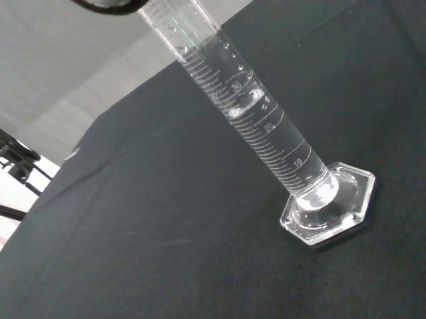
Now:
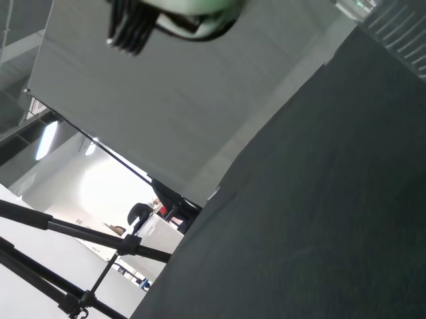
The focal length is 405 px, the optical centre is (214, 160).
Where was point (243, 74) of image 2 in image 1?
[102, 22]
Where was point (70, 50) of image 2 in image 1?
out of view
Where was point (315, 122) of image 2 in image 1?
[185, 121]
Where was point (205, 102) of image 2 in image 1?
[55, 43]
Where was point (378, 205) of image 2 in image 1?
[234, 219]
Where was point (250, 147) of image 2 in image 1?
[114, 114]
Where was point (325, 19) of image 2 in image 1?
out of view
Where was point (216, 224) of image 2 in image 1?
[85, 194]
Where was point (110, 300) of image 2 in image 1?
out of view
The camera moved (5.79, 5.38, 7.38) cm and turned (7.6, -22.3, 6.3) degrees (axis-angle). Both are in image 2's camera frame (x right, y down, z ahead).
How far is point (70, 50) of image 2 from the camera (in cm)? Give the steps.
In image 1: out of view, so can't triangulate
Depth ~ 210.8 cm
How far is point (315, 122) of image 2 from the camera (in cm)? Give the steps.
In image 1: (185, 121)
Lens distortion: small
Corrected for the turn = (185, 121) rotated by (-7.6, 22.3, -6.3) degrees = (346, 169)
Parallax in y = 169 - 122 = 47 px
Pixels from centre = 169 - 160 = 9 px
Depth = (focal length * move down - pixels from centre * move ahead) / parallax = (405 * 5.38 - 9 * 7.38) / 47 = (2178.9 - 66.42) / 47 = 2112.48 / 47 = 44.9 cm
